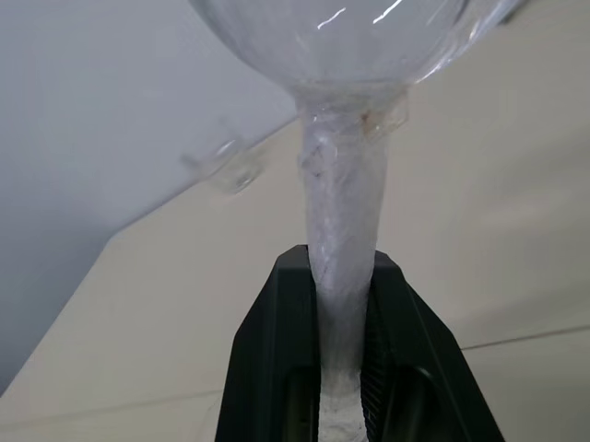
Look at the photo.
What's nearer the camera in this picture, the surface at (268,167) or the surface at (353,389)? The surface at (353,389)
Calculate the distance from the surface at (370,245) to the surface at (373,214). ~0.2 in
Estimate the distance between the camera and the surface at (309,135). ~2.5 in
Does the surface at (330,376) sit beyond the 2 in mark from the camera? Yes
Please report the distance between the lens and the surface at (305,283). ~2.7 in
Would you say the surface at (373,214) sits under 1 in away from the camera? No
What distance is the surface at (370,245) from the camera at? ~2.7 in
